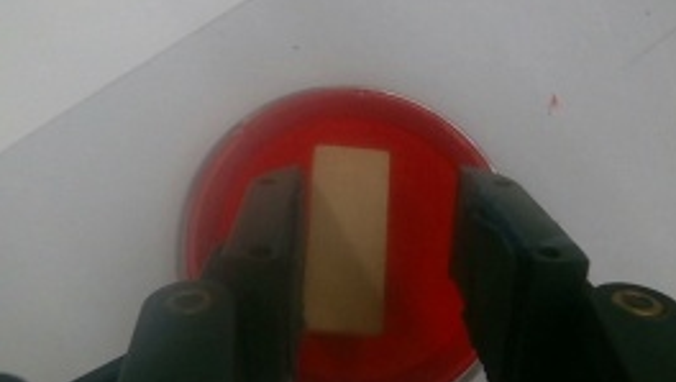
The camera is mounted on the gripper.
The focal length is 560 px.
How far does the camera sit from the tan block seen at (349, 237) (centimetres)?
9.1 cm
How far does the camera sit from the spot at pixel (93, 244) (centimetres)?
13.7 cm
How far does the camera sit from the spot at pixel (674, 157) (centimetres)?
15.6 cm
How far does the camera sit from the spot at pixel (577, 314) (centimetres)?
7.2 cm
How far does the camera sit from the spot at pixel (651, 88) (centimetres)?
16.2 cm
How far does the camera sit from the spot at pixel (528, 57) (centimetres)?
16.1 cm
